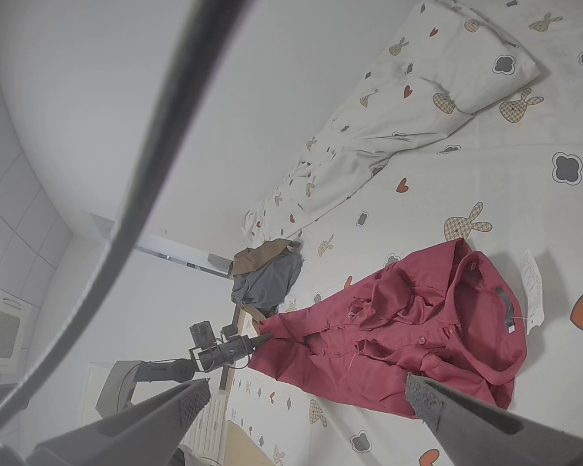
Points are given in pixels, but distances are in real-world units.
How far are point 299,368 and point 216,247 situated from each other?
2163 mm

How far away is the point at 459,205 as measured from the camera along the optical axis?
0.328 metres

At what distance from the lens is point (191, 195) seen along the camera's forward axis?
1761 millimetres

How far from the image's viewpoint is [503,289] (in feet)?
0.632

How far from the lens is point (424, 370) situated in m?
0.226

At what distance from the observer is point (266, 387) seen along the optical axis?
729mm

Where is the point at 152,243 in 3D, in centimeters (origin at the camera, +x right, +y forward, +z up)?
(-220.1, 328.6, -9.9)

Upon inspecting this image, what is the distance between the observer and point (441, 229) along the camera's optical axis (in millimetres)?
345

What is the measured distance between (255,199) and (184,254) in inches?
95.32

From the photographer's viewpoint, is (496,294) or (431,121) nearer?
(496,294)

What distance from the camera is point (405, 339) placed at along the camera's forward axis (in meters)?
0.316

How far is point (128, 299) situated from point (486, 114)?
4.038 m

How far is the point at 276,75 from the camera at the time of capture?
94.1cm

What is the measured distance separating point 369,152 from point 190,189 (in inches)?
58.78

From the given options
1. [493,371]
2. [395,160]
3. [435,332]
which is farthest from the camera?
[395,160]

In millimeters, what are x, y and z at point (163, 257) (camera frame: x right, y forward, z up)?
(-2169, 3533, -360)

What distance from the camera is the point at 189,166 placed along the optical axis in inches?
58.96

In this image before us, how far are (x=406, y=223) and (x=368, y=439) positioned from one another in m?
0.424

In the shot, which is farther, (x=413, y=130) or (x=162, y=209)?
(x=162, y=209)

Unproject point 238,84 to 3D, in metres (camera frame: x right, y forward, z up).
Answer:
(-0.258, 0.996, 0.718)

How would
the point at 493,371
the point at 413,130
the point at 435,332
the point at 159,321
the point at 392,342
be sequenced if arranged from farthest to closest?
the point at 159,321 → the point at 413,130 → the point at 392,342 → the point at 435,332 → the point at 493,371

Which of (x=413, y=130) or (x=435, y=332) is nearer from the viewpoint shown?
(x=435, y=332)

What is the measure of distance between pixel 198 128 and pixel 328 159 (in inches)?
34.41
